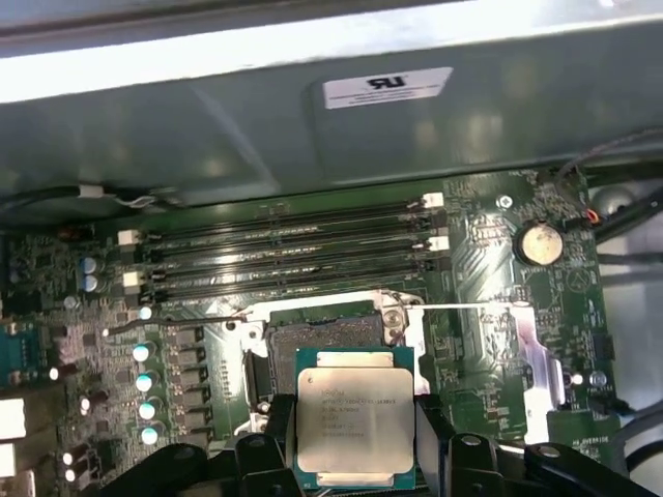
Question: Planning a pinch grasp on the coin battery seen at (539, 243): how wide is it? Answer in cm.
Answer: 2.3

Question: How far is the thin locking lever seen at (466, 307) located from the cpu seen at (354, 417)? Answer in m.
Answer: 0.090

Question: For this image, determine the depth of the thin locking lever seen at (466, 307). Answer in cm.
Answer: 20.8

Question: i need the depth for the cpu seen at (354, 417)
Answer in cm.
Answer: 15.0

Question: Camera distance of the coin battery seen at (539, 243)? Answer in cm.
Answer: 20.3

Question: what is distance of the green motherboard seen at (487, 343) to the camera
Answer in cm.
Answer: 20.8

